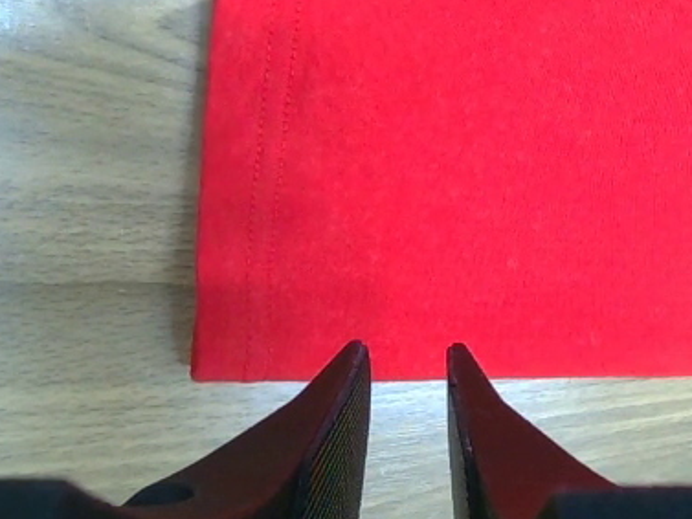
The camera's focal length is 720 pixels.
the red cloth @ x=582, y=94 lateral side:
right
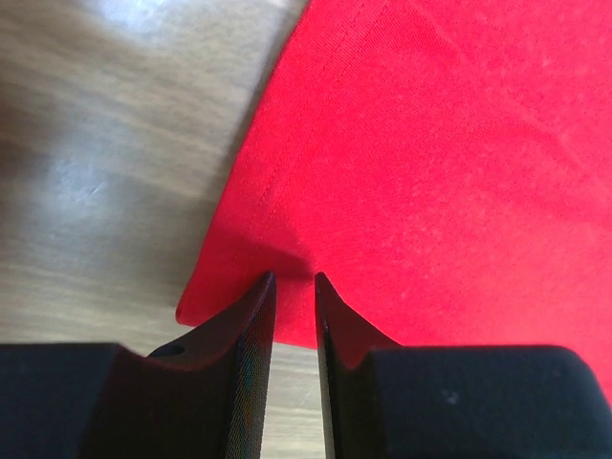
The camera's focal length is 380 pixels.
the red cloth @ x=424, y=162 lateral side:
right
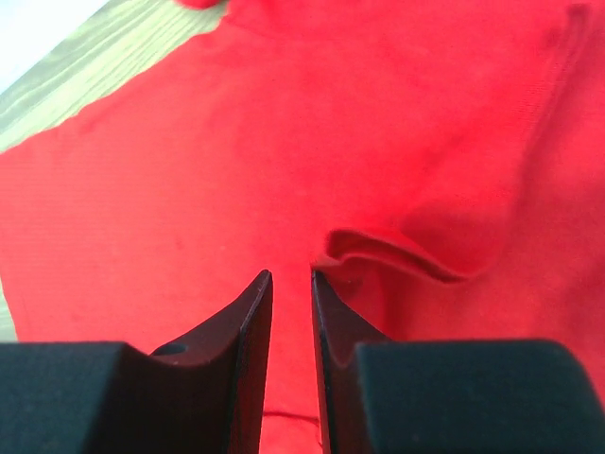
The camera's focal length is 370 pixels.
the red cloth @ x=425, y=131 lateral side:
right
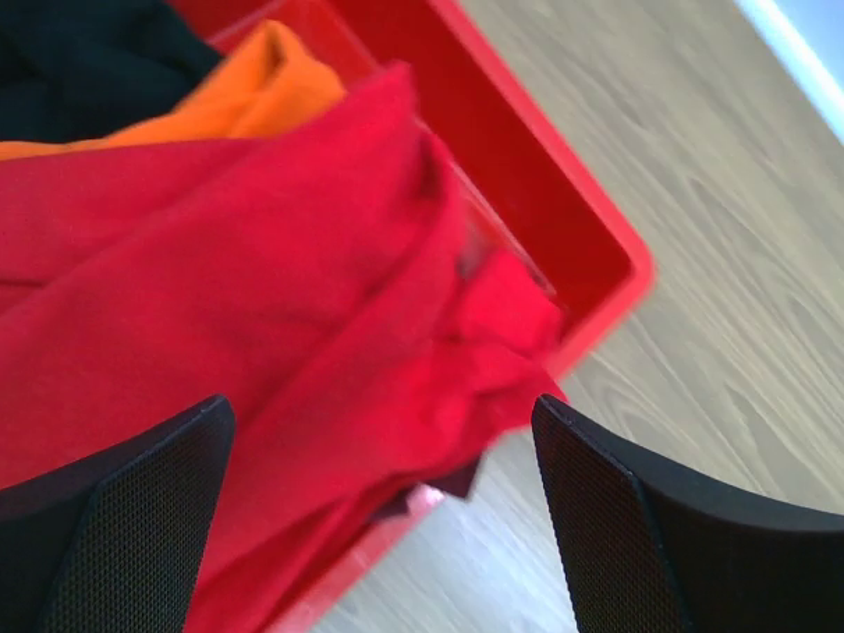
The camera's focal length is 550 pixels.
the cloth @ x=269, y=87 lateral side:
left
